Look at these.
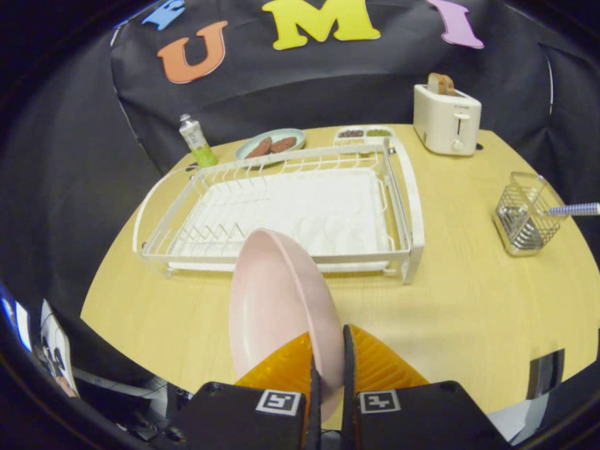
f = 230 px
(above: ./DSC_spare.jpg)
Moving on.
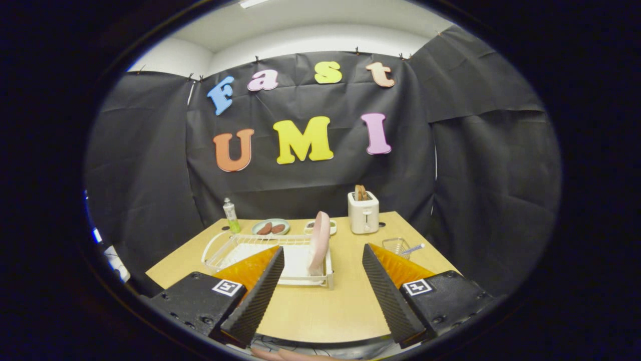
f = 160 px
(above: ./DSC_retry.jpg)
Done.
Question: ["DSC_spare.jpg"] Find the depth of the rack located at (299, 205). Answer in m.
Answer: 0.384

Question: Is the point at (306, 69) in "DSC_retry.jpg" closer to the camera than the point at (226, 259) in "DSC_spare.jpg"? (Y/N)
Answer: N

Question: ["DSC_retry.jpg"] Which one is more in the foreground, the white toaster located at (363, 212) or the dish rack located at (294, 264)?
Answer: dish rack

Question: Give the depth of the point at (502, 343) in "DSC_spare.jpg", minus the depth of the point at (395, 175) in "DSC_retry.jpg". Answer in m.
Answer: -0.778

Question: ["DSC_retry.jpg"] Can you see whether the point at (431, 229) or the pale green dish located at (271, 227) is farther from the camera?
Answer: point at (431, 229)

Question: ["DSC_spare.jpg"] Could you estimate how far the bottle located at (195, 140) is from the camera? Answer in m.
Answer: 0.534

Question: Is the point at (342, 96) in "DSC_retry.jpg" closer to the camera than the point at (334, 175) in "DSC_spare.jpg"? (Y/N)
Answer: N

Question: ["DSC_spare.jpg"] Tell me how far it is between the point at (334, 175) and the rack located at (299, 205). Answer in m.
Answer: 0.104

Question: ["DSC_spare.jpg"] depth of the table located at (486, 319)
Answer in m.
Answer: 0.172

